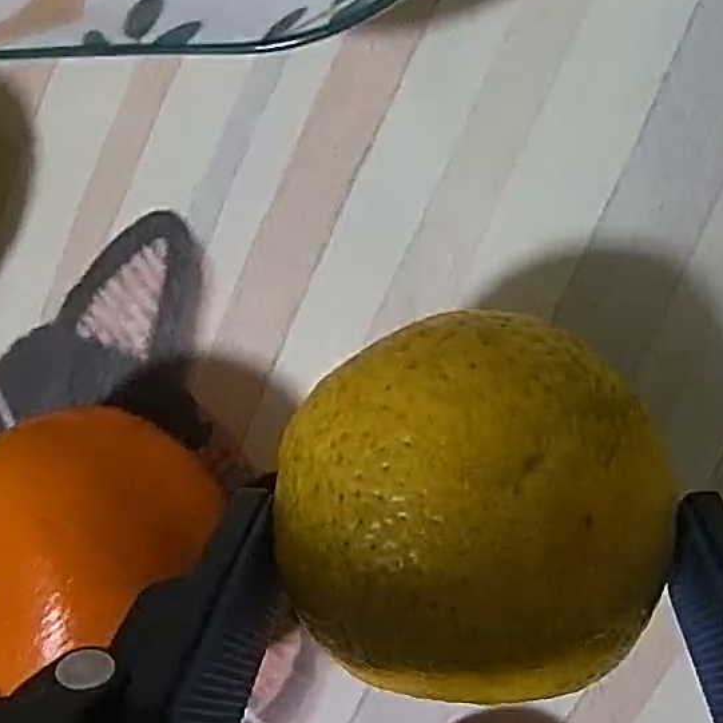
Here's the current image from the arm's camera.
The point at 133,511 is four centimetres above the table.
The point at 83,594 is five centimetres above the table.
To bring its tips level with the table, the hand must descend two centimetres.
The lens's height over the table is fourteen centimetres.
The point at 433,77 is zero centimetres above the table.
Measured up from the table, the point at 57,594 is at five centimetres.
